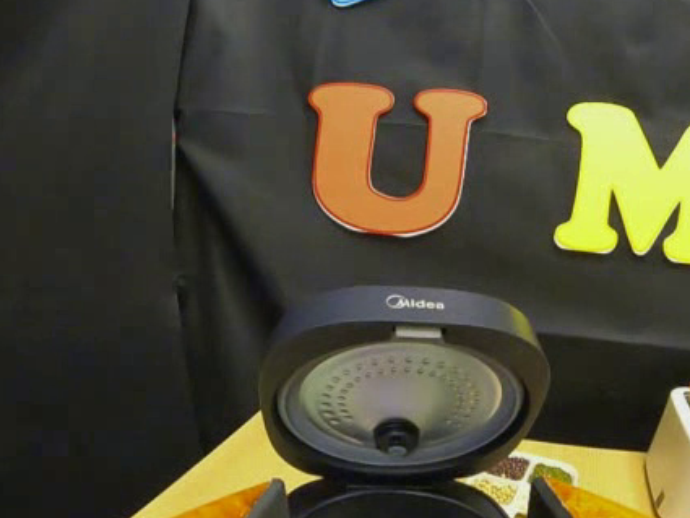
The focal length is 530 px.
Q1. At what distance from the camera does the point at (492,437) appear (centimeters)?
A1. Roughly 41.9 cm

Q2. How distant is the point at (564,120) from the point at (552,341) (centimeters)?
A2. Roughly 43.6 cm

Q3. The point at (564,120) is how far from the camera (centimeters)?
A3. Roughly 78.6 cm

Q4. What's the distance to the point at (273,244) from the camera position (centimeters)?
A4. Roughly 94.9 cm

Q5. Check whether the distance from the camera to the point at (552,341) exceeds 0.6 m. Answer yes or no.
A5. Yes

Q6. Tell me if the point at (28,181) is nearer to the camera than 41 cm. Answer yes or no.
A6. No

